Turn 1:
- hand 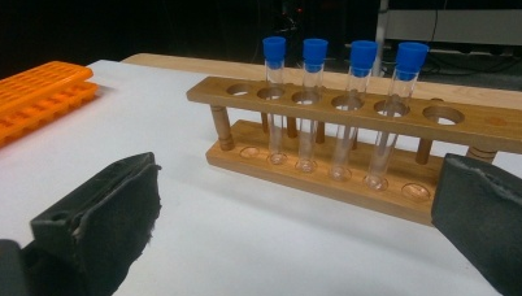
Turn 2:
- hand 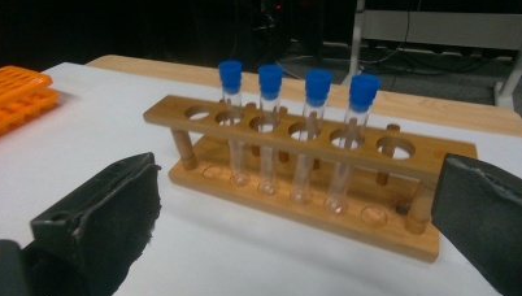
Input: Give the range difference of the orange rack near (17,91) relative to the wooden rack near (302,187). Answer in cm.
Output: roughly 17.0 centimeters
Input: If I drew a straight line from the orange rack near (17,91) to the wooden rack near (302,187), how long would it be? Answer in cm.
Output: roughly 42.8 centimeters
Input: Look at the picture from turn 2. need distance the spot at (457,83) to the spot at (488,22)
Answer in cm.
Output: roughly 36.5 centimeters
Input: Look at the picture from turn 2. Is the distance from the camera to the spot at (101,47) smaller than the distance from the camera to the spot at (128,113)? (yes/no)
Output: no
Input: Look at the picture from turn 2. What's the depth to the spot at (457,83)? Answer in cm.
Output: roughly 156.1 centimeters
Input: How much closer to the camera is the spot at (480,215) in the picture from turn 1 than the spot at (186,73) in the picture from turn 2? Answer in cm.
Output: 47.8 centimeters
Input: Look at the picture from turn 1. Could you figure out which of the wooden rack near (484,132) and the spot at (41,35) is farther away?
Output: the spot at (41,35)
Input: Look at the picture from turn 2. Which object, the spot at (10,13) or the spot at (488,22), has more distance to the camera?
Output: the spot at (488,22)
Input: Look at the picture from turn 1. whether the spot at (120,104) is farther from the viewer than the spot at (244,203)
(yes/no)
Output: yes
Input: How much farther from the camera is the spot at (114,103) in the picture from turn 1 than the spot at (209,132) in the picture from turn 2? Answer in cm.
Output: 23.4 centimeters
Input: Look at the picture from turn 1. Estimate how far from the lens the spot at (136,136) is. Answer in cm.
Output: roughly 36.5 centimeters
